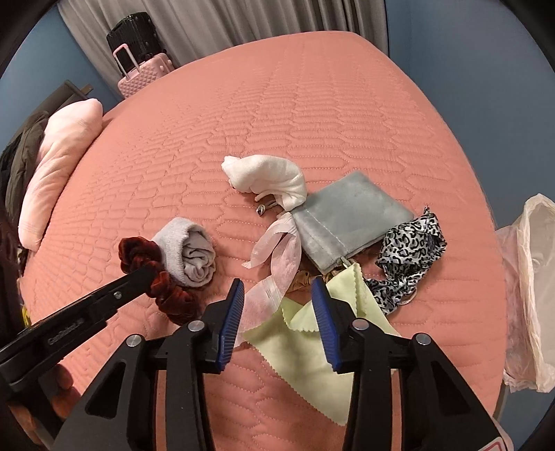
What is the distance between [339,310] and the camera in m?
0.09

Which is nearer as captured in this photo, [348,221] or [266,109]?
[348,221]

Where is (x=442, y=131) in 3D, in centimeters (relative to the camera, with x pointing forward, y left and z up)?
(20.8, -23.0, 14.2)

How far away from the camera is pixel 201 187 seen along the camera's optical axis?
0.814 feet

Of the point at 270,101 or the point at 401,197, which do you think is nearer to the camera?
the point at 401,197

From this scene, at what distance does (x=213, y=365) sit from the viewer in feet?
0.21

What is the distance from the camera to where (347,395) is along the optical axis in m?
0.11

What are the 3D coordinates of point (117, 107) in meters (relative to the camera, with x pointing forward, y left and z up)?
(0.976, 1.102, 0.873)

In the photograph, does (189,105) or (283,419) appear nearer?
(283,419)

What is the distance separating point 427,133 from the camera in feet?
0.69

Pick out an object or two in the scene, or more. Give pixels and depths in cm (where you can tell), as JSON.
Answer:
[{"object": "grey pouch", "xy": [347, 212], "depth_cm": 16.5}, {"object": "white bundled cloth", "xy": [271, 177], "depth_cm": 15.5}, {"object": "pink suitcase", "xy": [142, 73], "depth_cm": 97.7}, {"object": "pale yellow-green cloth", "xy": [305, 340], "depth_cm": 14.0}, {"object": "rolled grey sock", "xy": [191, 253], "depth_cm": 16.3}, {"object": "white bag", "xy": [527, 278]}]

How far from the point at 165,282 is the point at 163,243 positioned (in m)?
0.03

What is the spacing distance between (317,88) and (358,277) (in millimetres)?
335

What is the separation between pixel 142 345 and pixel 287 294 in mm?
119

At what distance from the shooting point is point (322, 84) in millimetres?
315

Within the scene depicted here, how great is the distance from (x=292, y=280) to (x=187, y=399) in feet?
0.38

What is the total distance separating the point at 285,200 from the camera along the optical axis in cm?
17.0

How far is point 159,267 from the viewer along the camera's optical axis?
152 mm
